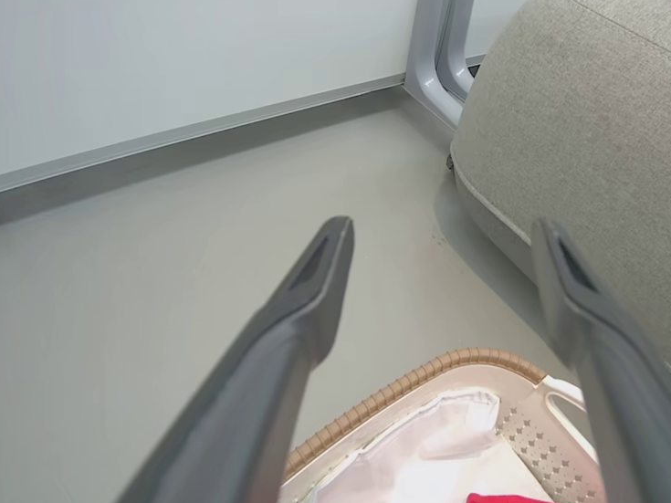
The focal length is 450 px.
How far does the surface at x=611, y=40 lie from the point of view of this shot?
29.8 cm
How far does the surface at x=94, y=457 lie from the point of view of this shot?
36.6 cm
How far does the surface at x=433, y=321 lie from the point of view of this shot?
44.6 cm
How far does the surface at x=637, y=160 lie from the point of view of this shot?
29.4 cm
How far does the surface at x=643, y=379 lie from the point of view of this shot?
6.4 cm
